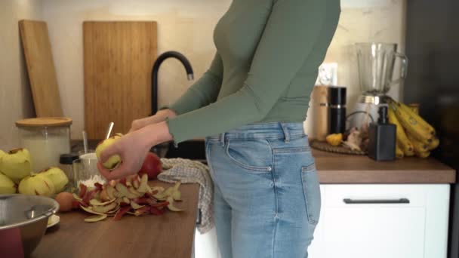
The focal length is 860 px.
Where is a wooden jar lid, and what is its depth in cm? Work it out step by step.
Position in the image: (44, 122)
Edge pixels: (16, 123), (71, 121)
Size in pixels = sqrt((71 - 16)**2 + (123 - 121)**2) = 55 px
Physical size ~ 13.3 cm
Depth = focal length * physical size / size in pixels = 860 * 13.3 / 55 = 208.0 cm
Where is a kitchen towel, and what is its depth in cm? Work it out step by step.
Position in the image: (195, 177)
Edge pixels: (175, 158), (214, 224)
Size in pixels = sqrt((214 - 175)**2 + (224 - 158)**2) = 77 px
Physical size ~ 19.7 cm
Depth = focal length * physical size / size in pixels = 860 * 19.7 / 77 = 220.0 cm
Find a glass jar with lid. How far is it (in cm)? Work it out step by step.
Position in the image: (44, 139)
Edge pixels: (39, 118), (51, 165)
Size in pixels = sqrt((51 - 39)**2 + (165 - 118)**2) = 49 px
Physical size ~ 11.8 cm
Depth = focal length * physical size / size in pixels = 860 * 11.8 / 49 = 207.1 cm
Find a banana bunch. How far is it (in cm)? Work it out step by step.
Position in the image: (411, 131)
Edge pixels: (392, 100), (427, 156)
Size in pixels = sqrt((427 - 392)**2 + (156 - 100)**2) = 66 px
Physical size ~ 20.3 cm
Depth = focal length * physical size / size in pixels = 860 * 20.3 / 66 = 264.5 cm
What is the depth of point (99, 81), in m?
2.867
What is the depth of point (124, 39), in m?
2.848
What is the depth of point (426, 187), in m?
2.486
